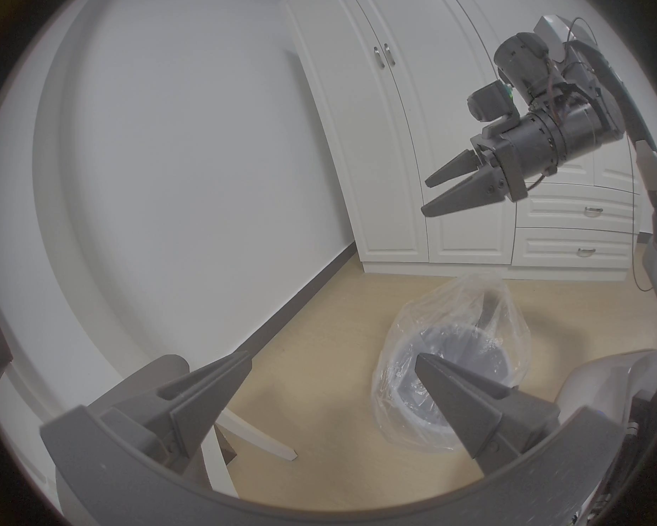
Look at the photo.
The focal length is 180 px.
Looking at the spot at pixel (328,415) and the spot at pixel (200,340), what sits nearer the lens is the spot at pixel (328,415).
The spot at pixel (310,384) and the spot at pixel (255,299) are 17 inches apart.
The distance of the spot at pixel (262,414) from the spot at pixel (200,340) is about 14 inches.
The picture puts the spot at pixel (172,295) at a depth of 20 inches.
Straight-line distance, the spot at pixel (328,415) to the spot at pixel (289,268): 26 inches.
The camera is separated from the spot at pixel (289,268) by 36 inches.
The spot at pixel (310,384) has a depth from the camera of 22 inches.
